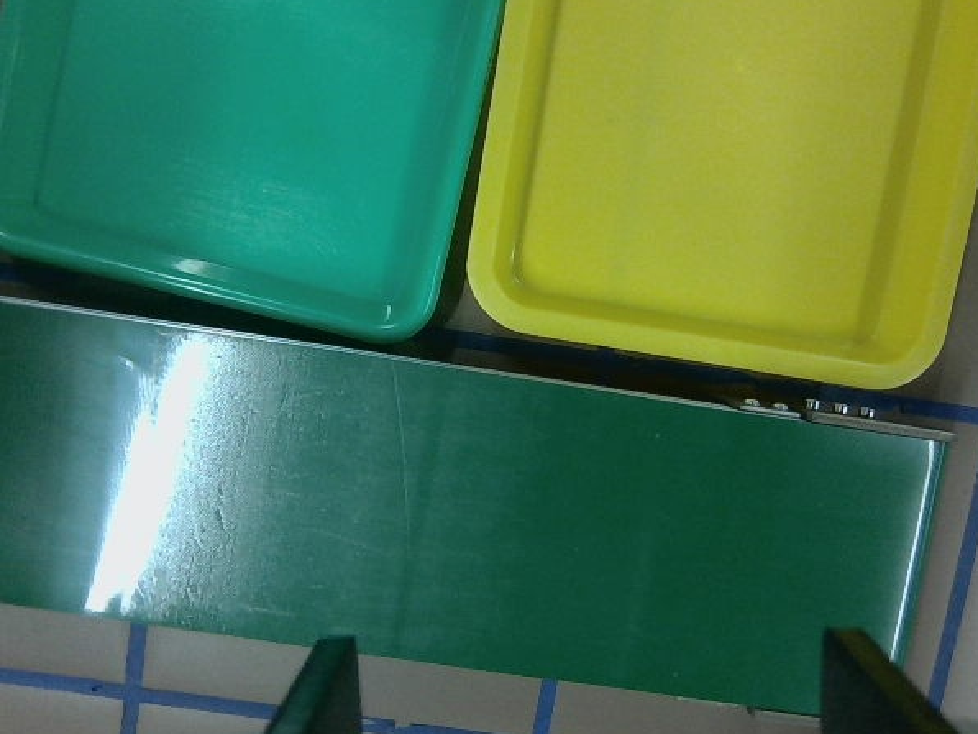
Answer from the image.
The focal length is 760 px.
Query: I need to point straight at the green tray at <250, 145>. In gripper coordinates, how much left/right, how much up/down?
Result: 167 mm left, then 155 mm up
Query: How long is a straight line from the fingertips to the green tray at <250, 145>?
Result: 362 mm
